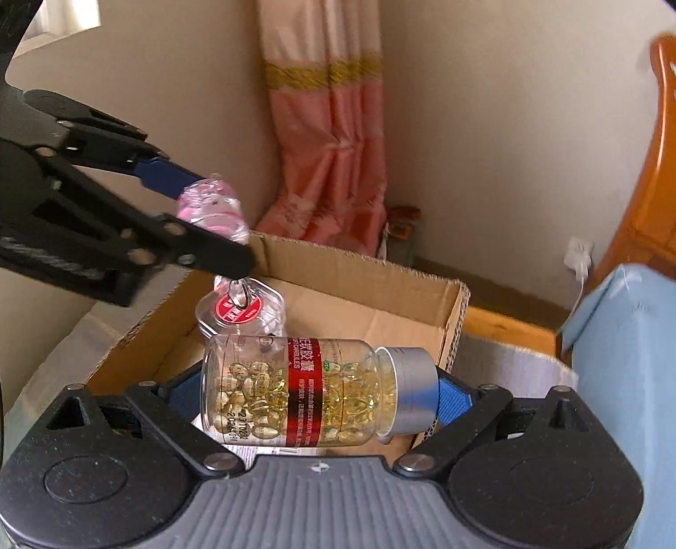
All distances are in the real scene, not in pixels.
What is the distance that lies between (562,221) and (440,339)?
78.7 cm

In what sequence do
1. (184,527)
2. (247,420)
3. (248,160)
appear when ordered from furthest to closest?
1. (248,160)
2. (247,420)
3. (184,527)

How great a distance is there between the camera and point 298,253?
13.32 inches

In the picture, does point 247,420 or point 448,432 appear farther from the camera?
point 247,420

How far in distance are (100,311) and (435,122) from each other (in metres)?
0.882

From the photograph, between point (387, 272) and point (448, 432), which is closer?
point (448, 432)

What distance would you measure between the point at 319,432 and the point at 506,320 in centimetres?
31.0

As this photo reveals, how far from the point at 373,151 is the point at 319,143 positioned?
0.136 meters

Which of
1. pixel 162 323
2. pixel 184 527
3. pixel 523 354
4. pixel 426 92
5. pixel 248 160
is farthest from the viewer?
pixel 426 92

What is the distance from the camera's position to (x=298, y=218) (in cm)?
72.4

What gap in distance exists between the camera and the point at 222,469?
0.169 feet

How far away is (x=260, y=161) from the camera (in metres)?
0.731

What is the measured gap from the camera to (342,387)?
0.110 m

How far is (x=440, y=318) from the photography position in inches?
12.38

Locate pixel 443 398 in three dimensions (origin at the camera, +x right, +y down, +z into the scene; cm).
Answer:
(4.0, 4.5, 11.3)

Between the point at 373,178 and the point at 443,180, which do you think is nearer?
the point at 373,178

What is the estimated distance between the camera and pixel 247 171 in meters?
0.707

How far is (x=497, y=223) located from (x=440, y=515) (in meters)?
1.027

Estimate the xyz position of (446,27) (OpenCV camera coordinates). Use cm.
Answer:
(28.4, -62.3, 63.4)

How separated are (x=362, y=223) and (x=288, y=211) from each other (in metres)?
0.200

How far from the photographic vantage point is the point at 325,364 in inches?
4.46

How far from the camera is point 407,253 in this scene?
3.177 feet

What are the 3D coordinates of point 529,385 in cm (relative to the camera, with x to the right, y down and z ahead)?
(19.4, 10.8, 28.0)
